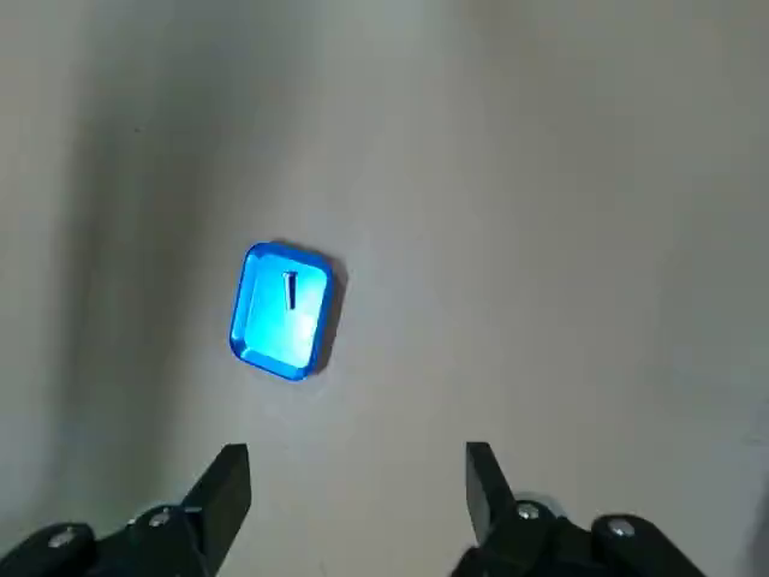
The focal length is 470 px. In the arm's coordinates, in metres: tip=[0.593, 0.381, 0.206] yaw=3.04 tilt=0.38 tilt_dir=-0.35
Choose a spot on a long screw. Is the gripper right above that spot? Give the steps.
Long screw: pixel (290, 291)
Going straight down, the gripper lands at: (475, 357)
Gap right in the image ≈ -0.156 m
Gap up in the image ≈ 0.049 m
Image right, in the arm's axes = (cos(yaw), sin(yaw)) = (cos(3.04), sin(3.04)) = (-0.995, 0.101)
Image up, in the arm's axes = (-sin(yaw), cos(yaw)) = (-0.101, -0.995)
Move = gap right × image right + gap up × image up = -0.156 × (-0.995, 0.101) + 0.049 × (-0.101, -0.995) = (0.150, -0.065) m
Target = tip + move = (0.593, 0.381) + (0.150, -0.065) = (0.743, 0.316) m
Length of the move = √(0.150² + (-0.065)²) = 0.163 m
Lined up (within 0.02 m)? 0.163 ≥ 0.02, so no
